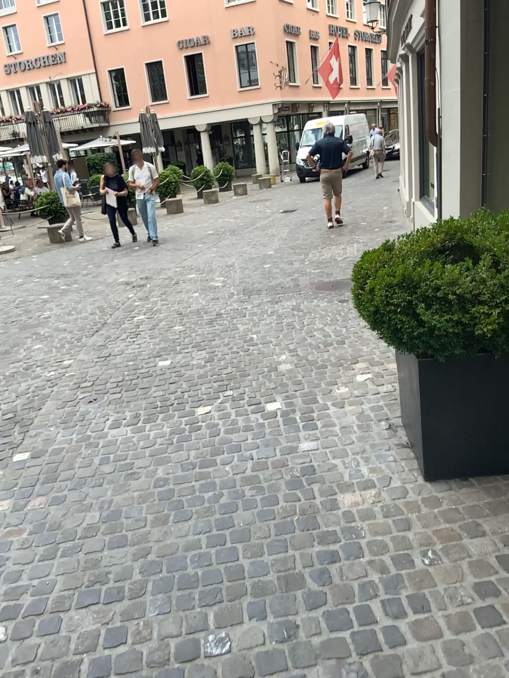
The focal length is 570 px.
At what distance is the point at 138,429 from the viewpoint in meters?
3.57

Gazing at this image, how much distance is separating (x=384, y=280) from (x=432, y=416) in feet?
2.06

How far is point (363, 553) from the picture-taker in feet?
7.25

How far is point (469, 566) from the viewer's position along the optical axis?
206cm

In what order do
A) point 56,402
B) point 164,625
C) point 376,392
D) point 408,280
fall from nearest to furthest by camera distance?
point 164,625 → point 408,280 → point 376,392 → point 56,402

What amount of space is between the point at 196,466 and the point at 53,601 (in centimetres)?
102

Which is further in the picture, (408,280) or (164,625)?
(408,280)

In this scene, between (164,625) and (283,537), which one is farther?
(283,537)

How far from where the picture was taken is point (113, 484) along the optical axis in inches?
116

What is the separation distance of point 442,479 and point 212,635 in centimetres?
123

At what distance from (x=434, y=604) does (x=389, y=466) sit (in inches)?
35.5

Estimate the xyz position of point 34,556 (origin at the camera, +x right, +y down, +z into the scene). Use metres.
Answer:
(-0.95, 0.98, 2.46)

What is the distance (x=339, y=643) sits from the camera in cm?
182

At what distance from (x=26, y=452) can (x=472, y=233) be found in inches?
110

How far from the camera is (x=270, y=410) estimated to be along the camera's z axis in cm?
357

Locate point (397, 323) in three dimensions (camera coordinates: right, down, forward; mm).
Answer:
(609, -36, 2387)

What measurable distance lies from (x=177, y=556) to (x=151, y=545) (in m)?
0.15

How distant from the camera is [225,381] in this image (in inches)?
162

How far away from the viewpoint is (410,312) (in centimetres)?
235

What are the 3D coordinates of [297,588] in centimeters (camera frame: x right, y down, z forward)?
(16, 95, 208)

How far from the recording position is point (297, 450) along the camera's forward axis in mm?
3062

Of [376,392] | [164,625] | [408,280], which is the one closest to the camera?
[164,625]

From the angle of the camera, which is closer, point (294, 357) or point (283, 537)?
point (283, 537)
